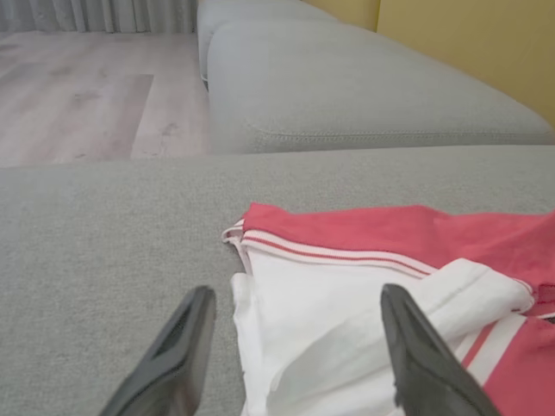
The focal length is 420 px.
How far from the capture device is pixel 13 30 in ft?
10.754

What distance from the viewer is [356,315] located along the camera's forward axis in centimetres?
19.5

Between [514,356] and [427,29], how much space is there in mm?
1241

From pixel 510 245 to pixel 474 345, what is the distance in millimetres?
81

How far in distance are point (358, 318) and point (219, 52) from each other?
1119mm

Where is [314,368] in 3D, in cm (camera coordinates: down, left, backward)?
(6.9, -1.6, -17.4)

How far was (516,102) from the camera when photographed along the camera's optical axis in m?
0.800

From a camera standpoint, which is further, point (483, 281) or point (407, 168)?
point (407, 168)

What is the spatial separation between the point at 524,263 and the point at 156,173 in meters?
0.296

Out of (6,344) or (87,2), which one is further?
(87,2)

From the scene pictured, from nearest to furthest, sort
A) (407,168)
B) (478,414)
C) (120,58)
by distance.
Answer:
(478,414)
(407,168)
(120,58)

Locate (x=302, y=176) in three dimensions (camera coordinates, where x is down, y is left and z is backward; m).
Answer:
(-0.027, -0.022, -0.377)

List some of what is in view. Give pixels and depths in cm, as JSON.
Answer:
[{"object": "pale wooden floor", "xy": [2, 101], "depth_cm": 182.2}]

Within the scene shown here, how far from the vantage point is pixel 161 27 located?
3.437 metres

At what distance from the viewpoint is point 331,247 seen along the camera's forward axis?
246 millimetres

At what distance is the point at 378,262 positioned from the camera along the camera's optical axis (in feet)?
0.766

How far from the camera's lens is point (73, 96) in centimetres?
191.3

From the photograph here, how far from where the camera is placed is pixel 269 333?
0.193 metres
